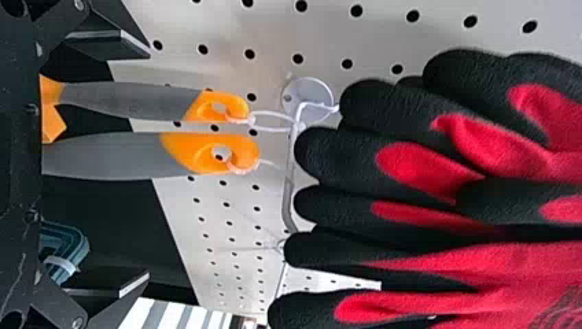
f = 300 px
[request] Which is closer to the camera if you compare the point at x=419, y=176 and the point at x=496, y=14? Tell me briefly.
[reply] Closer: the point at x=419, y=176
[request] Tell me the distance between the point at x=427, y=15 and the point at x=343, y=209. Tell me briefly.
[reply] Best guess: 11.9 centimetres.
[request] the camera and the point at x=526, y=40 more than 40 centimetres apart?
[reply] No.
